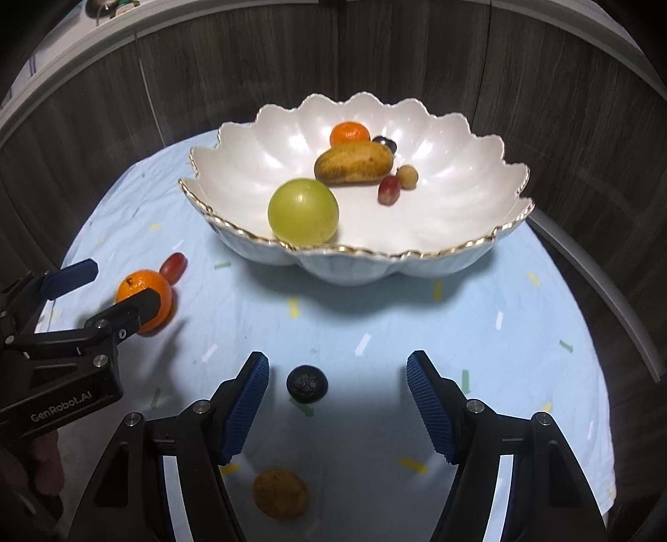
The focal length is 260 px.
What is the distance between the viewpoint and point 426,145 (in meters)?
0.248

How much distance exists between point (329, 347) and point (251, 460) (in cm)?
8.0

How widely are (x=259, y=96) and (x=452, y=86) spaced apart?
0.399m

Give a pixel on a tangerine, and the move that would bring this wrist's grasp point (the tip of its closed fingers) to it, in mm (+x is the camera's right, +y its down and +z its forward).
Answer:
(349, 132), offset (12, -201, 109)

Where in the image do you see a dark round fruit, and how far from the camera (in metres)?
(307,384), 0.124 metres

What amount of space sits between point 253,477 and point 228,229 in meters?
0.125

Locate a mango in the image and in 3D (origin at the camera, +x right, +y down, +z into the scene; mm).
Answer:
(353, 163), at (15, -109, 207)

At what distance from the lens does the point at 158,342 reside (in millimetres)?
147

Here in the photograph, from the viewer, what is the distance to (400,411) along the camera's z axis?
12.3cm

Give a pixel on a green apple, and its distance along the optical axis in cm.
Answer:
(303, 212), 15.2 cm

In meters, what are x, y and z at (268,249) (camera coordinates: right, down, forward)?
(-0.032, -0.018, 0.118)

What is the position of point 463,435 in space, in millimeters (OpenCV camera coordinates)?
(40, 46, 64)

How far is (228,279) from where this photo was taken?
0.178m

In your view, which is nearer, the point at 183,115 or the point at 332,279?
the point at 332,279

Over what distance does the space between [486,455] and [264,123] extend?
0.322 meters

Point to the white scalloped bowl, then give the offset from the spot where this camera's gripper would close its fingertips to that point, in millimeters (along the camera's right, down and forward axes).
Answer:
(234,138), offset (-107, -189, 87)

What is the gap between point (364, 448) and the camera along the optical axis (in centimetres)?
11.2

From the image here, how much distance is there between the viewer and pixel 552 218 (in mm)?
291

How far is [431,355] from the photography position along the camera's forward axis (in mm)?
141

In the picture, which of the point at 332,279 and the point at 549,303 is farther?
the point at 549,303

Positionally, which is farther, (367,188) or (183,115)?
(183,115)

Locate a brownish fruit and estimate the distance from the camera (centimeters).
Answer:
[280, 493], 8.4 centimeters

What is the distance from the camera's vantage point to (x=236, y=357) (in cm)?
14.3
